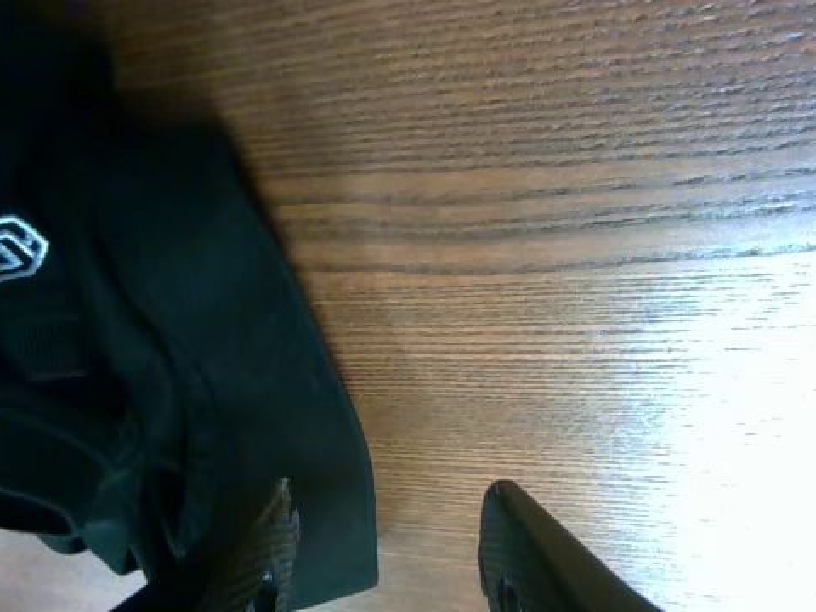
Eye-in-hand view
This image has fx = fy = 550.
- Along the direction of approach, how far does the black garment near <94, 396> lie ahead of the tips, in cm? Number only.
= 5.8
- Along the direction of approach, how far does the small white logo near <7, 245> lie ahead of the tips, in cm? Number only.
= 5.3
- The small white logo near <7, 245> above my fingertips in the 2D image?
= yes
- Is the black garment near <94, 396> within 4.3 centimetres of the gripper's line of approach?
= no
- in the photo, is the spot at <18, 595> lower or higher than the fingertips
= lower
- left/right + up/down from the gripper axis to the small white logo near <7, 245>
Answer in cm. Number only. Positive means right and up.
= -9.1, 2.9
